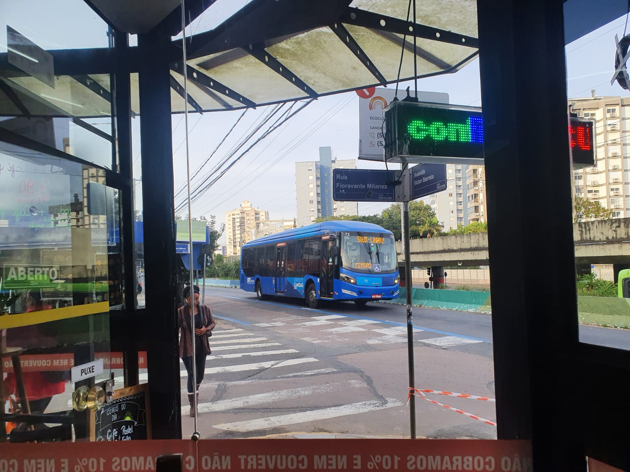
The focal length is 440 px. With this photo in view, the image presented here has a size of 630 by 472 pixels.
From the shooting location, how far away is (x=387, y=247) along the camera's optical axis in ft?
39.3

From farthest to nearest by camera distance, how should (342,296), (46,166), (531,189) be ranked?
(342,296) > (46,166) > (531,189)

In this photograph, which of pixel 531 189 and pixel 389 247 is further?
pixel 389 247

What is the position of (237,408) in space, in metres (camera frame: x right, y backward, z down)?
(-1.06, -5.97, 2.35)

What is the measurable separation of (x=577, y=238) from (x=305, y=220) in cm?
243

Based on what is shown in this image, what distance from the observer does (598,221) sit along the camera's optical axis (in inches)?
79.9

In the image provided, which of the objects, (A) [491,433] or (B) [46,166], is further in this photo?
(A) [491,433]

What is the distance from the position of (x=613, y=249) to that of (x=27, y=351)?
2.95m

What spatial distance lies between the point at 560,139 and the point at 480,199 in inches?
26.1

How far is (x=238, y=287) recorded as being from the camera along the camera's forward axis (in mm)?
10336

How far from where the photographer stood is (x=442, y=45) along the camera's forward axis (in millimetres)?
4059

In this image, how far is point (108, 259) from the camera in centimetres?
289

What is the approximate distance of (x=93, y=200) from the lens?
2752 millimetres

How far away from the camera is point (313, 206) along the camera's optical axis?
416 cm

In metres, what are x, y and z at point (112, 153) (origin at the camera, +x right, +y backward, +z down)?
(-1.39, -2.99, -0.57)

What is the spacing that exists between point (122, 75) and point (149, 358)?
1939 millimetres

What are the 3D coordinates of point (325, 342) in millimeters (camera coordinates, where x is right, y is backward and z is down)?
(249, -10453, 2548)

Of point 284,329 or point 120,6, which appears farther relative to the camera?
point 284,329

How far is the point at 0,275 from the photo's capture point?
2.19 meters

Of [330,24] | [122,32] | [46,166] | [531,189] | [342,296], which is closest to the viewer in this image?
[531,189]

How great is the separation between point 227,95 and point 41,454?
3301 mm

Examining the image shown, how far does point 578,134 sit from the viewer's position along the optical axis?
2061mm

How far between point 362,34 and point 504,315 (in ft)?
8.99
